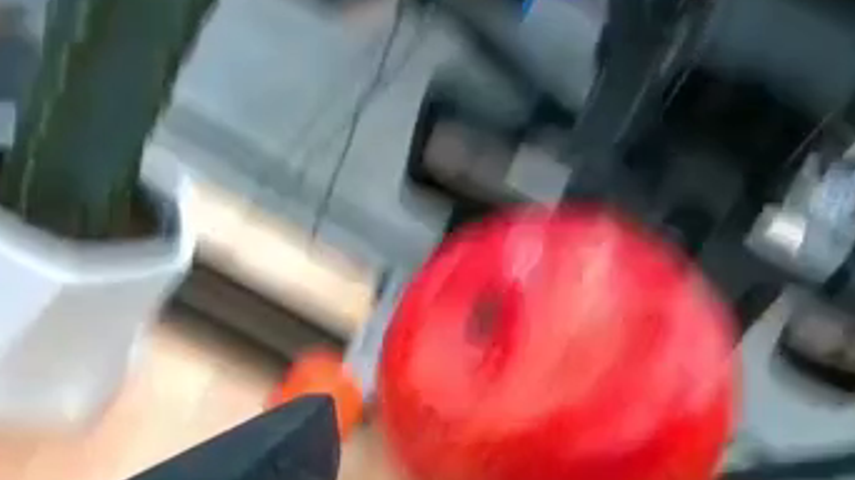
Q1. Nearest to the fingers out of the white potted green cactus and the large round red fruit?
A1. The large round red fruit

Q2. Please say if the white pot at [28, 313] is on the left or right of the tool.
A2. Left

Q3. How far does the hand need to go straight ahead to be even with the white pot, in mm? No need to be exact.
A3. 299 mm

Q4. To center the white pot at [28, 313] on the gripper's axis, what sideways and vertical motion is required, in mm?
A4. Left: 286 mm; down: 96 mm

